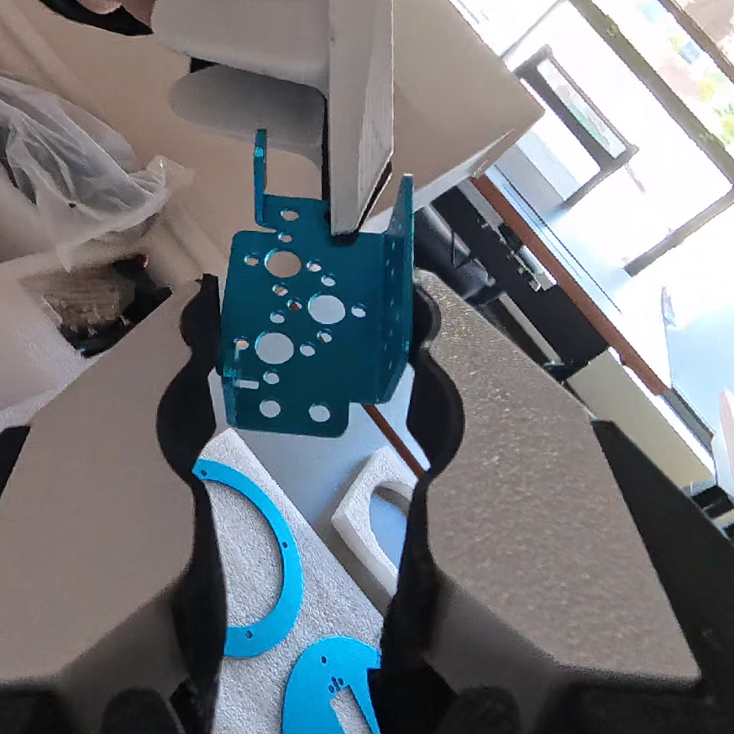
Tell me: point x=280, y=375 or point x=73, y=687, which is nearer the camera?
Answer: Point x=73, y=687 is nearer the lens.
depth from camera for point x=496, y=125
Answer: That's 59.3 cm.
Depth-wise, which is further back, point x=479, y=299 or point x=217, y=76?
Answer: Point x=479, y=299 is the farther one.
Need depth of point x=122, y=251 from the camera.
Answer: Depth: 38.3 cm.
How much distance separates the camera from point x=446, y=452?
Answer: It's roughly 9.2 cm from the lens.
